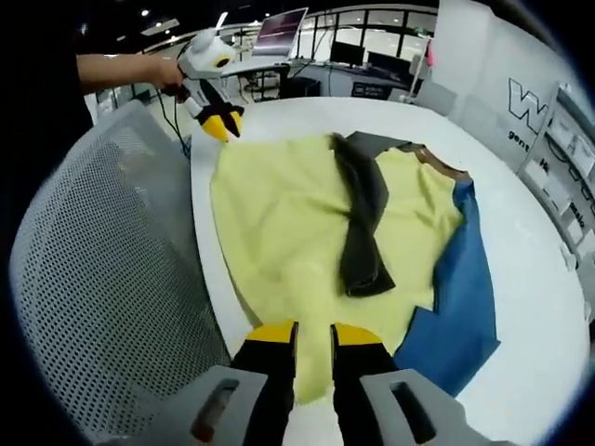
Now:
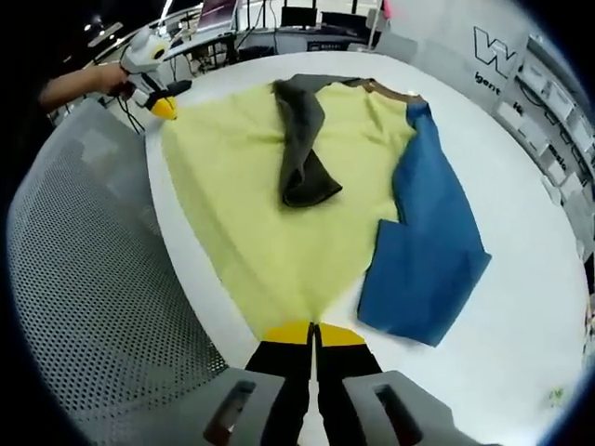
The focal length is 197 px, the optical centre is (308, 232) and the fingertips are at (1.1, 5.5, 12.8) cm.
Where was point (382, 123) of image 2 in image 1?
[434, 203]
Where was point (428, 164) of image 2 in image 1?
[467, 255]
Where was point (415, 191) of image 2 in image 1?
[452, 284]
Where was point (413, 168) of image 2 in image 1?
[455, 260]
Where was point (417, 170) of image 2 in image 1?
[459, 263]
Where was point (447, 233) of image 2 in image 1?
[469, 319]
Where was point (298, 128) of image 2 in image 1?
[367, 211]
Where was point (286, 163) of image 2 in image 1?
[353, 252]
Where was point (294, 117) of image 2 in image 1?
[362, 195]
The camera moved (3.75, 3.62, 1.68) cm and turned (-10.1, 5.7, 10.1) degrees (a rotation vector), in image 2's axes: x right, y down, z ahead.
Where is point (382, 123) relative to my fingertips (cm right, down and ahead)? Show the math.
Same point in image 1: (434, 203)
Lens distortion: too large to triangulate
Depth by eye ≈ 22.6 cm
Right of the camera ≈ 10.2 cm
Down from the camera ≈ -15.0 cm
From the fingertips = (right, down, depth) - fingertips = (10.2, -15.0, 22.6) - (1.1, 5.5, 12.8) = (9.1, -20.5, 9.8) cm
Between the fingers? no
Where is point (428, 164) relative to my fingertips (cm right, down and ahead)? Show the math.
Same point in image 1: (467, 255)
Lens distortion: too large to triangulate
Depth by eye ≈ 17.8 cm
Right of the camera ≈ 13.1 cm
Down from the camera ≈ -7.4 cm
From the fingertips = (right, down, depth) - fingertips = (13.1, -7.4, 17.8) - (1.1, 5.5, 12.8) = (12.0, -12.9, 5.0) cm
Between the fingers? no
